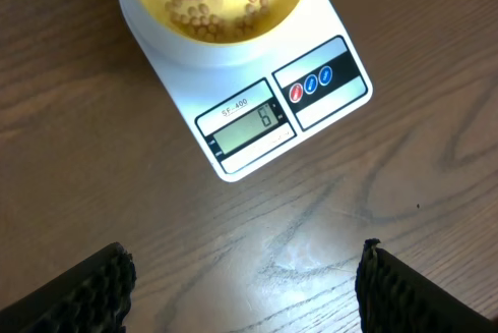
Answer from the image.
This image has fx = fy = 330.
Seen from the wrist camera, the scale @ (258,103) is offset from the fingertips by 0.009 m to the right.
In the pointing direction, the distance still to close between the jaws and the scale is 0.187 m.
